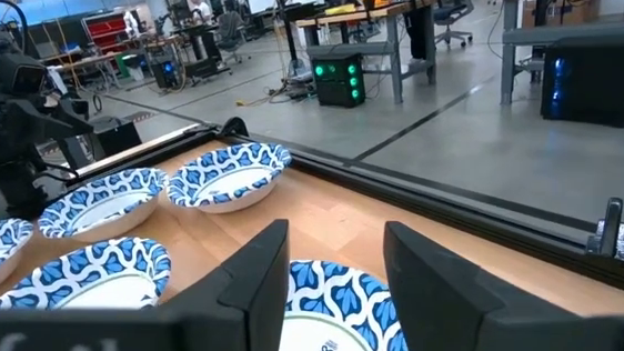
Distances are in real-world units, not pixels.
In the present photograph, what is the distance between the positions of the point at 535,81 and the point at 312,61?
2021mm

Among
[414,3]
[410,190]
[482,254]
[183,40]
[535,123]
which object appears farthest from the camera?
[183,40]

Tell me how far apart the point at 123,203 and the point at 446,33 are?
5.063m

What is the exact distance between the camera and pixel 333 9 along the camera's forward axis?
360.0cm

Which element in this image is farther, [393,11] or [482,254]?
[393,11]

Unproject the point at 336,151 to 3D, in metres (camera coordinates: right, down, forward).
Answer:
(0.186, -0.181, 2.760)

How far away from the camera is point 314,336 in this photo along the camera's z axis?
0.890ft

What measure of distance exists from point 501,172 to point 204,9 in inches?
181.62

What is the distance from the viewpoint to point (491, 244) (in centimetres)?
32.3

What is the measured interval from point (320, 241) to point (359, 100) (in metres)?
3.358

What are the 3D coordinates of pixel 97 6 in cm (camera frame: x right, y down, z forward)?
(-278.9, -219.6, 455.8)

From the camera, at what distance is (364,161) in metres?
2.517

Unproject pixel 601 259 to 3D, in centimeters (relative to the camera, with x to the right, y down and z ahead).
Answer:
(21.7, 6.3, 27.4)

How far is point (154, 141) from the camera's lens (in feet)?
2.612

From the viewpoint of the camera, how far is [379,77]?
3937 mm

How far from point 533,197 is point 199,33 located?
474.9 cm

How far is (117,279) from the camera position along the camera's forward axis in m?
0.352

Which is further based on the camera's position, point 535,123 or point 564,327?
point 535,123

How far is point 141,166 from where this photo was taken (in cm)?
70.7

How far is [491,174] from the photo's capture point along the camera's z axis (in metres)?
2.071

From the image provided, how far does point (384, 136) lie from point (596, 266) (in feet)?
8.575

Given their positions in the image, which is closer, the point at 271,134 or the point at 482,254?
the point at 482,254

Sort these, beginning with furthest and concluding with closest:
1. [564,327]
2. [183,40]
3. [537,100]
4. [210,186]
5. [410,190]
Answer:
1. [183,40]
2. [537,100]
3. [210,186]
4. [410,190]
5. [564,327]
